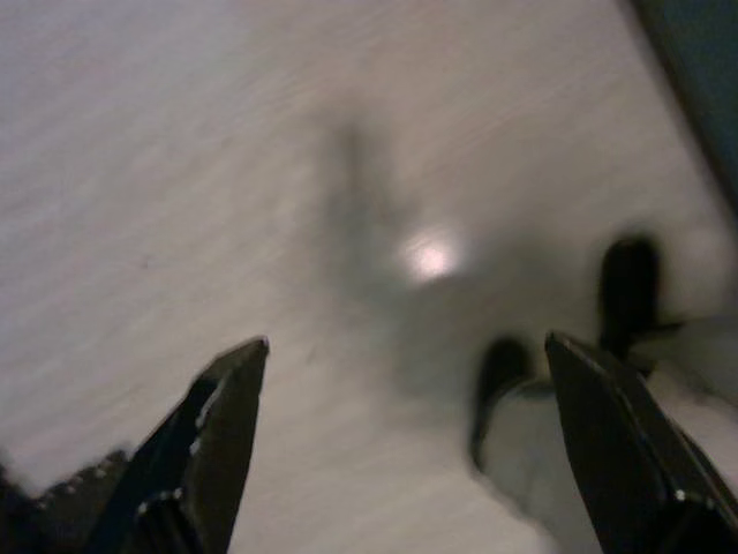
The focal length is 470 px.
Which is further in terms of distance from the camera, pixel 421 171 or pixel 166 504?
pixel 421 171

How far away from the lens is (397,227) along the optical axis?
58.5 cm

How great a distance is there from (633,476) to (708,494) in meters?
0.01

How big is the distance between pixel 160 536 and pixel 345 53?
0.58 meters

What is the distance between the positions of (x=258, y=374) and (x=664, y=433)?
0.08m

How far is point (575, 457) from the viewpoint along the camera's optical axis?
0.321 ft

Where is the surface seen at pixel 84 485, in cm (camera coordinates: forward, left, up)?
(59.0, 35.8, -26.5)

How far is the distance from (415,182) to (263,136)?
7.66 inches

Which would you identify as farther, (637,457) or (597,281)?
(597,281)

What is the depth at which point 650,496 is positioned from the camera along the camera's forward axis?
0.07 meters

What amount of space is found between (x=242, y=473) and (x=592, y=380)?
0.234ft

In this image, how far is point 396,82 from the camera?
576 millimetres

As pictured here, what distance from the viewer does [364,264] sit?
58.4cm

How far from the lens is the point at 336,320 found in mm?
581

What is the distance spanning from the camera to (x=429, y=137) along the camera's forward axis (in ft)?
1.90

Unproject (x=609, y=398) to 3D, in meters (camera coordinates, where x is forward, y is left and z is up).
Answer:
(0.083, -0.043, -0.022)

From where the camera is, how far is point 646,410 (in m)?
0.08

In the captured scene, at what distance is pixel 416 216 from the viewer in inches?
23.03

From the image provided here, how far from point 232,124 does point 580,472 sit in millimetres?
567

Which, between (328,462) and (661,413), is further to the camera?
(328,462)

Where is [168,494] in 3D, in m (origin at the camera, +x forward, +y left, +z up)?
(0.065, 0.028, -0.031)
